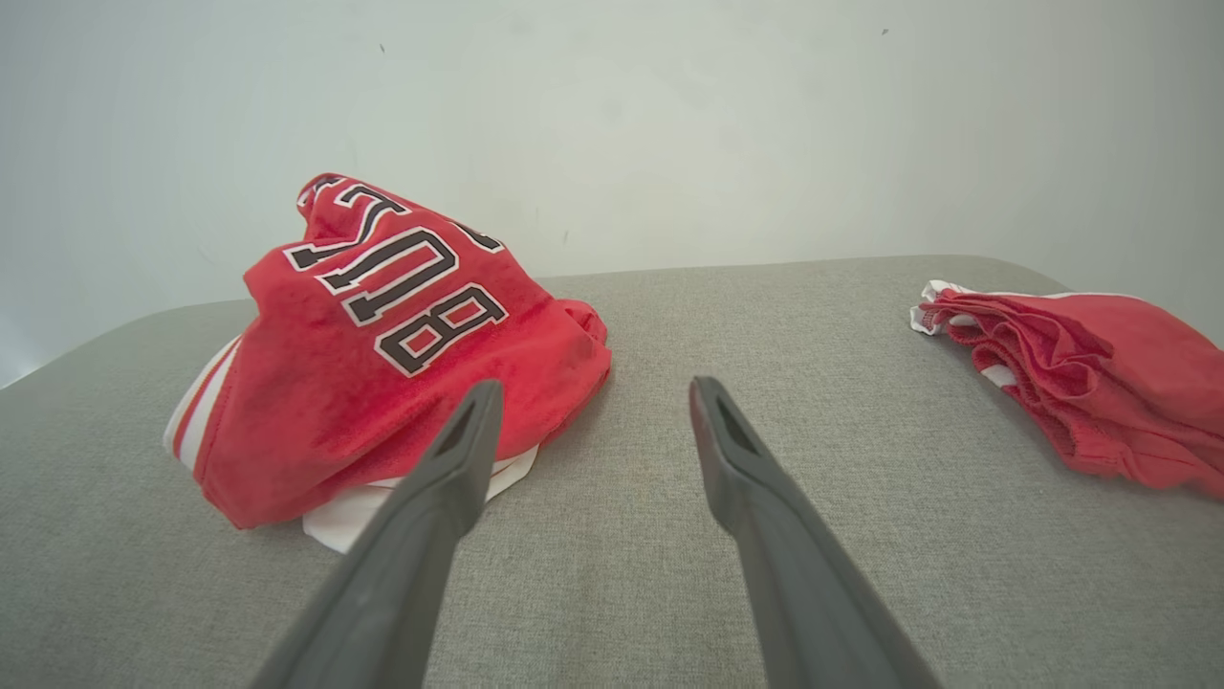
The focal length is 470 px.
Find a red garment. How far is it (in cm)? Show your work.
Location: (405, 312)
Edges: (297, 516), (486, 236)
Span in the image = sqrt((486 - 297)**2 + (516 - 236)**2) = 338 px
Real span ~ 15.9 cm
Depth = focal length * real span / span in the image = 470 * 15.9 / 338 = 22.1 cm
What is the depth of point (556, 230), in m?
0.627
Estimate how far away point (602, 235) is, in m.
0.625
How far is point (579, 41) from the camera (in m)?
0.513
